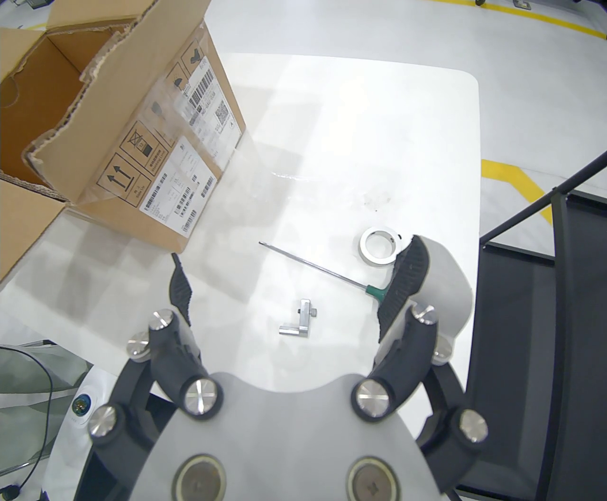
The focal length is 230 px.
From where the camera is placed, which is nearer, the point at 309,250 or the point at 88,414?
the point at 309,250

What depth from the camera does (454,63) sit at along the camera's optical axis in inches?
49.39

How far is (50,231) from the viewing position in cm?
36.7

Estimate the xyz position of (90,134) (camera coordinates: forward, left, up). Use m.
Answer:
(0.150, 0.143, 0.076)

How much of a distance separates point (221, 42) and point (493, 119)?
183.0 cm

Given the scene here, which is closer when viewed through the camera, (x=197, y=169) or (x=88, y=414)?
(x=197, y=169)

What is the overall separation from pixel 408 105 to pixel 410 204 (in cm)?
17.5

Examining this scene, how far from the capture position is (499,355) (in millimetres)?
685

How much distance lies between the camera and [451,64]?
49.42 inches

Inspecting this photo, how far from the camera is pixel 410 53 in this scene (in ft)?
4.35

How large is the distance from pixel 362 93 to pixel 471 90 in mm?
176

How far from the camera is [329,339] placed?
264 millimetres

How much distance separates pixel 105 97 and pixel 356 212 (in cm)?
27.4

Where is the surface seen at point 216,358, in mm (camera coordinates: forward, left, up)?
(275, 98, -141)

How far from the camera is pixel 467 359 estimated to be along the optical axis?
0.24 m

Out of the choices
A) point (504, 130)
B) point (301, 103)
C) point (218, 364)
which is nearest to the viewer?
point (218, 364)

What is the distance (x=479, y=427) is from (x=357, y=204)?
274 millimetres

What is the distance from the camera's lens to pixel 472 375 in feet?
2.24

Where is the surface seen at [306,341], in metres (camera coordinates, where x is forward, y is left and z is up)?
(0.267, -0.012, -0.116)

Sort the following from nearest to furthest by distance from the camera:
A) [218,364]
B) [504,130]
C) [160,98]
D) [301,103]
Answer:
1. [160,98]
2. [218,364]
3. [301,103]
4. [504,130]

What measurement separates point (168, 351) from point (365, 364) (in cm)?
23.8

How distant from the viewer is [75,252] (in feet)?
1.14

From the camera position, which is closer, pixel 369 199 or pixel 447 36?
pixel 369 199
